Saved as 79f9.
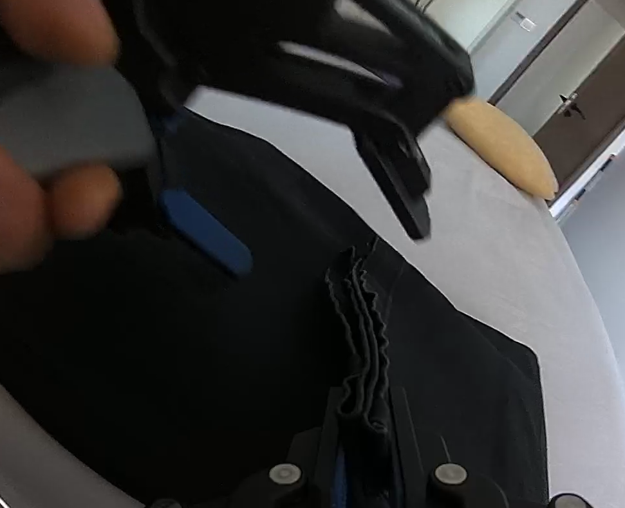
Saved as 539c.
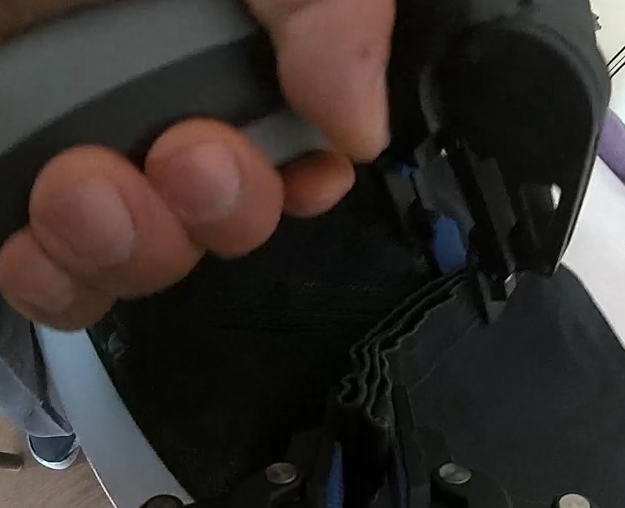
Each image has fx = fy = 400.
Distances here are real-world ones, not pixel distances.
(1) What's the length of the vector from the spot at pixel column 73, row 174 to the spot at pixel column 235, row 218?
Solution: 0.03 m
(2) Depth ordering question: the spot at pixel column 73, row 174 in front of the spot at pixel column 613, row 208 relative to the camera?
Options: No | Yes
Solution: Yes
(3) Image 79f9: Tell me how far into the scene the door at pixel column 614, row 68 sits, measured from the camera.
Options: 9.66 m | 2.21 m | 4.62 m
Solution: 2.21 m
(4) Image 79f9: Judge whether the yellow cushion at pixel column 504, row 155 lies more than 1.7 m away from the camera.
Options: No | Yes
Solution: No
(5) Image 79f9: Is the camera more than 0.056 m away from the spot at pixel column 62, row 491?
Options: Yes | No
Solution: Yes
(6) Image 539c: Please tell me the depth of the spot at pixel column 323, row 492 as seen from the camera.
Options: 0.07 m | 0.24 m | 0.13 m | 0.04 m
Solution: 0.07 m
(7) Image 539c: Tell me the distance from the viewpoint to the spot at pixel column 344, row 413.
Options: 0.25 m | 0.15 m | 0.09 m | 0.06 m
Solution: 0.09 m
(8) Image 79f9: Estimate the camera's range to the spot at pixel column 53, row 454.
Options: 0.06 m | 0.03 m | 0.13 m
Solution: 0.13 m
